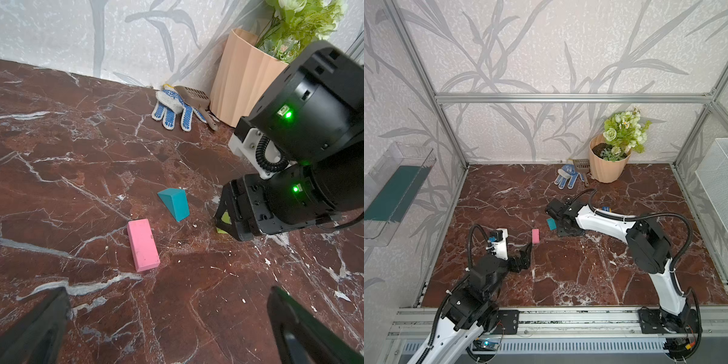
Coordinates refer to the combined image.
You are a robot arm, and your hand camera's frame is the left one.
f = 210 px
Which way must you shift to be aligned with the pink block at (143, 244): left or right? left
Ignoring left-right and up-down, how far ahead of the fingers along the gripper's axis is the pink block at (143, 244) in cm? 14.2
